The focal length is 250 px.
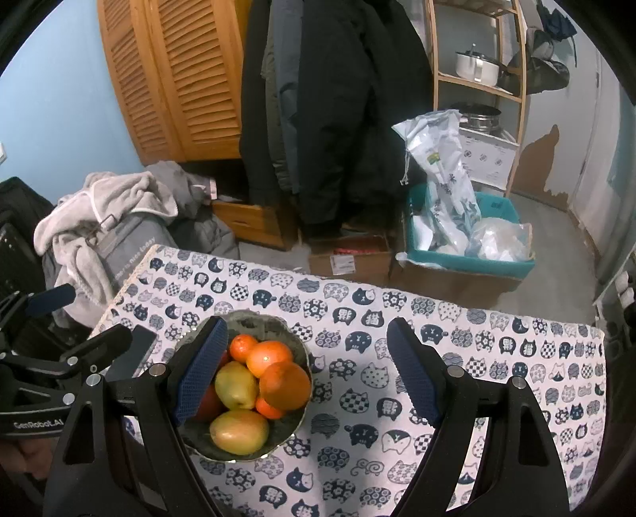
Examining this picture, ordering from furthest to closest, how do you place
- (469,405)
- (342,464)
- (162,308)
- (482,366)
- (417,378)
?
(162,308) → (482,366) → (342,464) → (417,378) → (469,405)

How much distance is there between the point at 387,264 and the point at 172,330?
2.110 ft

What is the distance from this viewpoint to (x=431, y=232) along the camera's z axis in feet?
1.836

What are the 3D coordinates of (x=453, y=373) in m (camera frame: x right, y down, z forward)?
(0.050, 0.040, 0.067)

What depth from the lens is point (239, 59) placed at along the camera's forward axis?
487 mm

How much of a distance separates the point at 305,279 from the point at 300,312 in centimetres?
6.5

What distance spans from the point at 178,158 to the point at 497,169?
3.781 feet

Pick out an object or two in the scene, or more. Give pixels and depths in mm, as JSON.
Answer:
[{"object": "tabletop", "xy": [457, 350], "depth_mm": 318}]

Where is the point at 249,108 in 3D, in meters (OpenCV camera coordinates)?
(-0.153, -0.390, 0.547)

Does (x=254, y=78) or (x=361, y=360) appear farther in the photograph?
(x=254, y=78)

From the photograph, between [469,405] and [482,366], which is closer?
[469,405]

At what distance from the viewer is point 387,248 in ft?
2.524

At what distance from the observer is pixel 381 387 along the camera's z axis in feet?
0.974

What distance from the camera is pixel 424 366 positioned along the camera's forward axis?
2.85 inches

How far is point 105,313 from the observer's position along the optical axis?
425mm

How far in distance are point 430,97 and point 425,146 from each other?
248 mm

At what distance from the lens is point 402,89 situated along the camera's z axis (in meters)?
0.445

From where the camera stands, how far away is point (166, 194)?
25.91 inches
